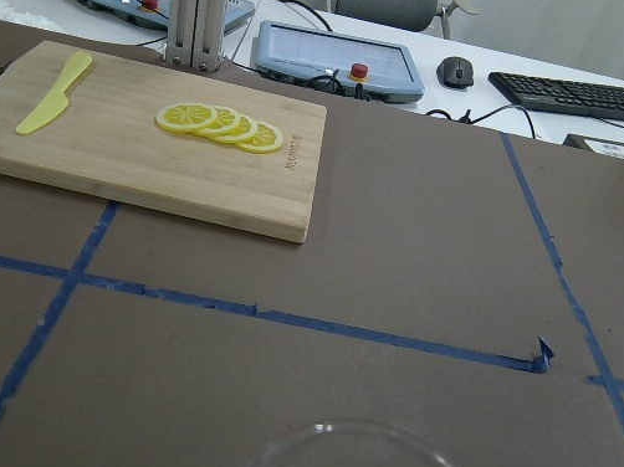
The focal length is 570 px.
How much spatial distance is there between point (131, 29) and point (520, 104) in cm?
74.1

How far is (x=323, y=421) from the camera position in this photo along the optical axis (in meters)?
0.353

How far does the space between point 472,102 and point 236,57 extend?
0.447 metres

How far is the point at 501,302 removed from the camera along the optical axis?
0.480m

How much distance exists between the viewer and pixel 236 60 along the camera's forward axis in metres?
1.012

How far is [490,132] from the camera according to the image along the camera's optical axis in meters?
0.740

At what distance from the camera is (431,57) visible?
1236 mm

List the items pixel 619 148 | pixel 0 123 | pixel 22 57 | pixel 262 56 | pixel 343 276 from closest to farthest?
1. pixel 343 276
2. pixel 0 123
3. pixel 22 57
4. pixel 619 148
5. pixel 262 56

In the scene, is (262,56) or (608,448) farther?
(262,56)

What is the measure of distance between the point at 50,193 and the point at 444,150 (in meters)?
0.428

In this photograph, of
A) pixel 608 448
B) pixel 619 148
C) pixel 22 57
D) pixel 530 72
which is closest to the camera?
pixel 608 448

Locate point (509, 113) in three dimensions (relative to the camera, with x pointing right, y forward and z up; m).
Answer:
(0.367, 1.078, 0.224)

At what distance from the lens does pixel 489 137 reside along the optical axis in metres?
0.728

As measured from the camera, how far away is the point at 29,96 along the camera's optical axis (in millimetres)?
536

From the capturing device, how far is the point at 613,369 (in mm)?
445

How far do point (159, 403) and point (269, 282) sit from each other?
13.0 centimetres

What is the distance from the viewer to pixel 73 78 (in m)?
0.571

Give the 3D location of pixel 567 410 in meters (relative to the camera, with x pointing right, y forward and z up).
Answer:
(0.176, 0.404, -0.122)

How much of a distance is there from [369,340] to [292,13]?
101.6 cm

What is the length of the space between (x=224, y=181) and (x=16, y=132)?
0.599 feet

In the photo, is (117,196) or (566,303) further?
(566,303)

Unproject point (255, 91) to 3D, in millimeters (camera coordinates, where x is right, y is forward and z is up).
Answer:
(-64, 651, 162)
